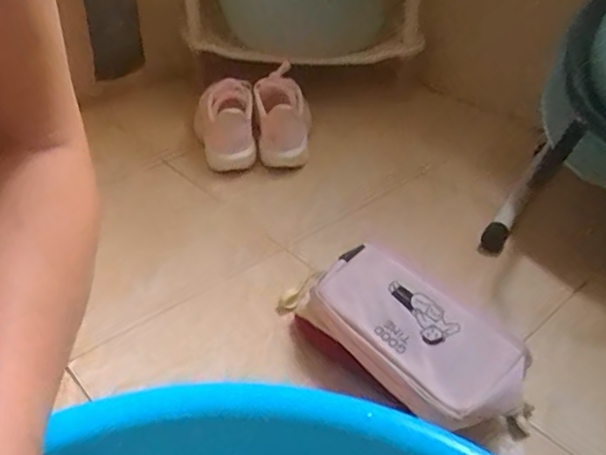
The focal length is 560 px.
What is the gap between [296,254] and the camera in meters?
0.739

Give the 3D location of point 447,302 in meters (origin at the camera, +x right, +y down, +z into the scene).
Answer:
(0.142, 0.074, 0.556)

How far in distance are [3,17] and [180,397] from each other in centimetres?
23.8

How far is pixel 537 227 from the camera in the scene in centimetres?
91.4

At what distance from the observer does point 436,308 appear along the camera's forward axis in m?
0.555

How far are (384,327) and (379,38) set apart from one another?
65.9 centimetres

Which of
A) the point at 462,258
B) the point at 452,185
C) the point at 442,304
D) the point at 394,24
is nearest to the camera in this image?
the point at 442,304

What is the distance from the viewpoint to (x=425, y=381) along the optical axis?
511 mm

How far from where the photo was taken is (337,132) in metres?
1.191

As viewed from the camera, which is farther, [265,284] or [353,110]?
[353,110]

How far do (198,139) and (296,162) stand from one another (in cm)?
18.0

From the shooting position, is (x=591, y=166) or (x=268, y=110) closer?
(x=591, y=166)

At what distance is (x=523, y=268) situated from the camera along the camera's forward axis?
0.744 m

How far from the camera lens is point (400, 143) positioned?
3.492ft

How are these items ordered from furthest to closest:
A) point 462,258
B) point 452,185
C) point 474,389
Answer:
point 452,185 → point 462,258 → point 474,389

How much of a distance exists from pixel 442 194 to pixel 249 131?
34.2 centimetres

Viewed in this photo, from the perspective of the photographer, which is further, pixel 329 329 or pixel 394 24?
pixel 394 24

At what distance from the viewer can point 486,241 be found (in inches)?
31.08

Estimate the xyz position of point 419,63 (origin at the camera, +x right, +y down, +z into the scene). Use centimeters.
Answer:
(26.2, -37.0, 127.3)

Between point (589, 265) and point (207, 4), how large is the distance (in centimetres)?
79.0

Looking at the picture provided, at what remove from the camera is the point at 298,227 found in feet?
2.617

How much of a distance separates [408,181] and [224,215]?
387mm

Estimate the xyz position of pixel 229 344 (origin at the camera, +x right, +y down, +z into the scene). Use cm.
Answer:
(-8.1, 12.8, 62.1)
